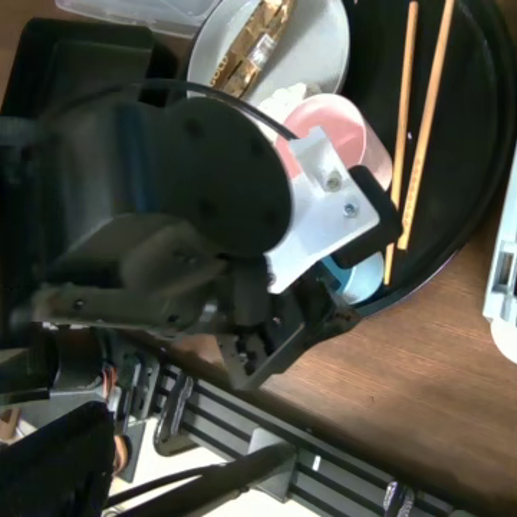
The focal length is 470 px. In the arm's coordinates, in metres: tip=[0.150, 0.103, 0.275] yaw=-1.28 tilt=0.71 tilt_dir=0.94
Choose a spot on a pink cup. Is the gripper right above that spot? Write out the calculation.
Pink cup: at (338, 127)
Spot straight below the gripper: (494, 346)
Gap right in the picture ~ -0.094 m
Gap up in the picture ~ 0.160 m
Picture right, in the arm's axes = (cos(yaw), sin(yaw)) = (cos(-1.28), sin(-1.28)) = (0.287, -0.958)
Picture up, in the arm's axes = (-sin(yaw), cos(yaw)) = (0.958, 0.287)
Move = gap right * picture right + gap up * picture up = -0.094 * (0.287, -0.958) + 0.160 * (0.958, 0.287) = (0.126, 0.136) m
Target = tip + move = (0.150, 0.103) + (0.126, 0.136) = (0.276, 0.239) m
Distance to move = sqrt(0.126**2 + 0.136**2) = 0.185 m
Lined up (within 0.02 m)? 0.185 >= 0.02, so no
